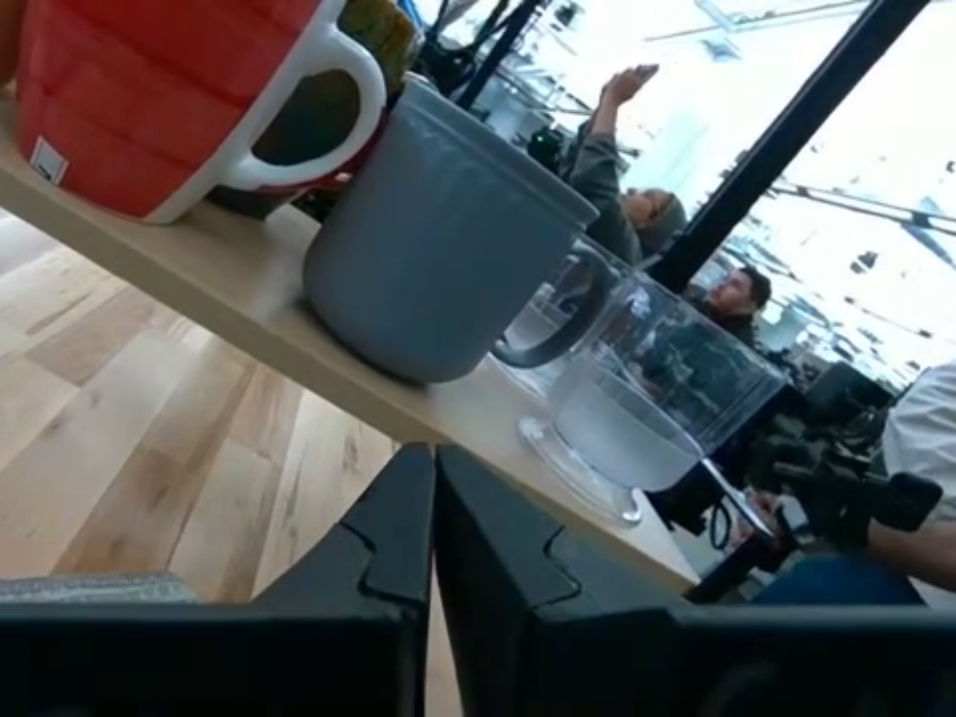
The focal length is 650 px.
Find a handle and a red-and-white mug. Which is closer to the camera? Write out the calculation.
Handle: pixel (341, 56), depth ≈ 22.3 cm
Red-and-white mug: pixel (160, 78), depth ≈ 19.8 cm
Compare the depths: 19.8 < 22.3
Closer: red-and-white mug
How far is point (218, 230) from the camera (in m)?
0.276
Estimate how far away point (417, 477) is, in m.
0.089
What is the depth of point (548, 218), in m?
0.220
